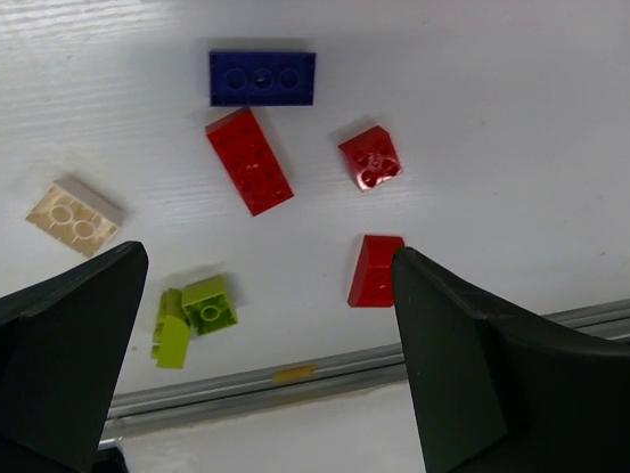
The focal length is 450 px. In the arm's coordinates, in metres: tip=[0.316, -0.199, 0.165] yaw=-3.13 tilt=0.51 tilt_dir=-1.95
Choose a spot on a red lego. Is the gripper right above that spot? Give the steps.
Red lego: pixel (237, 137)
Spot straight below the gripper: (226, 143)
Offset right in the picture ≈ 0.006 m
Offset up in the picture ≈ 0.003 m
Picture right, in the arm's axes = (cos(yaw), sin(yaw)) = (cos(-3.13), sin(-3.13)) = (-1.000, -0.012)
Picture up, in the arm's axes = (-sin(yaw), cos(yaw)) = (0.012, -1.000)
Move = offset right × picture right + offset up × picture up = 0.006 × (-1.000, -0.012) + 0.003 × (0.012, -1.000) = (-0.006, -0.003) m
New position = tip + move = (0.316, -0.199) + (-0.006, -0.003) = (0.310, -0.202) m
Length of the move = √((-0.006)² + (-0.003)²) = 0.007 m
Lined up (within 0.02 m)? 0.007 < 0.02, so yes
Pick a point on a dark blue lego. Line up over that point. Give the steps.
Dark blue lego: pixel (247, 79)
Spot straight below the gripper: (226, 143)
Offset right in the picture ≈ 0.014 m
Offset up in the picture ≈ 0.036 m
Picture right, in the arm's axes = (cos(yaw), sin(yaw)) = (cos(-3.13), sin(-3.13)) = (-1.000, -0.012)
Picture up, in the arm's axes = (-sin(yaw), cos(yaw)) = (0.012, -1.000)
Move = offset right × picture right + offset up × picture up = 0.014 × (-1.000, -0.012) + 0.036 × (0.012, -1.000) = (-0.014, -0.036) m
New position = tip + move = (0.316, -0.199) + (-0.014, -0.036) = (0.302, -0.235) m
Length of the move = √((-0.014)² + (-0.036)²) = 0.039 m
Lined up already (within 0.02 m)? 0.039 ≥ 0.02, so no
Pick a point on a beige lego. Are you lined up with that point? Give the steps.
Beige lego: pixel (72, 213)
Spot straight below the gripper: (226, 143)
Offset right in the picture ≈ -0.095 m
Offset up in the picture ≈ -0.039 m
Picture right, in the arm's axes = (cos(yaw), sin(yaw)) = (cos(-3.13), sin(-3.13)) = (-1.000, -0.012)
Picture up, in the arm's axes = (-sin(yaw), cos(yaw)) = (0.012, -1.000)
Move = offset right × picture right + offset up × picture up = -0.095 × (-1.000, -0.012) + (-0.039) × (0.012, -1.000) = (0.095, 0.040) m
New position = tip + move = (0.316, -0.199) + (0.095, 0.040) = (0.411, -0.159) m
Length of the move = √(0.095² + 0.040²) = 0.103 m
Lined up (within 0.02 m)? 0.103 ≥ 0.02, so no
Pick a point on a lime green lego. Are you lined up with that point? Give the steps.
Lime green lego: pixel (209, 308)
Spot straight below the gripper: (226, 143)
Offset right in the picture ≈ -0.018 m
Offset up in the picture ≈ -0.124 m
Picture right, in the arm's axes = (cos(yaw), sin(yaw)) = (cos(-3.13), sin(-3.13)) = (-1.000, -0.012)
Picture up, in the arm's axes = (-sin(yaw), cos(yaw)) = (0.012, -1.000)
Move = offset right × picture right + offset up × picture up = -0.018 × (-1.000, -0.012) + (-0.124) × (0.012, -1.000) = (0.017, 0.124) m
New position = tip + move = (0.316, -0.199) + (0.017, 0.124) = (0.333, -0.075) m
Length of the move = √(0.017² + 0.124²) = 0.125 m
Lined up (within 0.02 m)? 0.125 ≥ 0.02, so no
